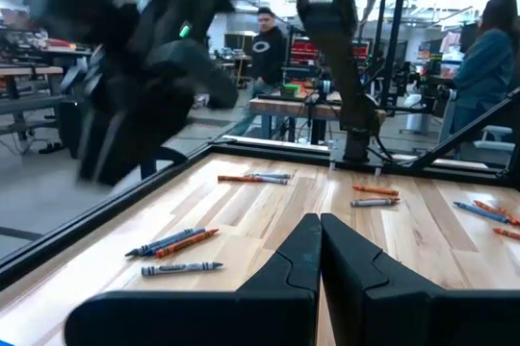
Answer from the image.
Measured left/right from the fingertips, the blue-grey crayon at pixel <206, 265> sits 116 mm left.
Measured along the approach axis, the fingertips are short of the orange crayon at pixel <195, 239> by 276 mm.
The vertical component of the blue-grey crayon at pixel <206, 265>'s offset from the gripper axis, in the wrist image, is 175 mm down.
In the photo, the orange crayon at pixel <195, 239> is found to the left of the gripper.
The along-axis distance from the fingertips to the blue-grey crayon at pixel <206, 265> works out to 219 mm.
